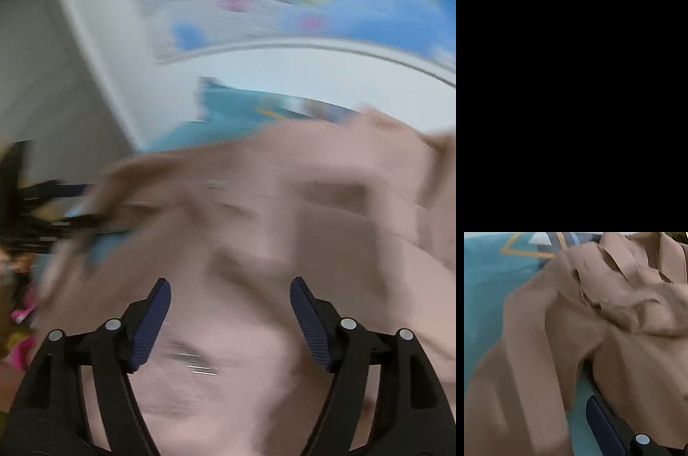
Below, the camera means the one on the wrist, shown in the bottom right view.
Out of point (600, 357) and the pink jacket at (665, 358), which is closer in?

point (600, 357)

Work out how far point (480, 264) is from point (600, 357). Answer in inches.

11.3 in

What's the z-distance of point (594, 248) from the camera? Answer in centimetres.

32.1 cm

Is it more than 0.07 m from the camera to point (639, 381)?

yep

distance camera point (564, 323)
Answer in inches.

7.4 in

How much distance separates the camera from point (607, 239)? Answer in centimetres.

33.0 cm

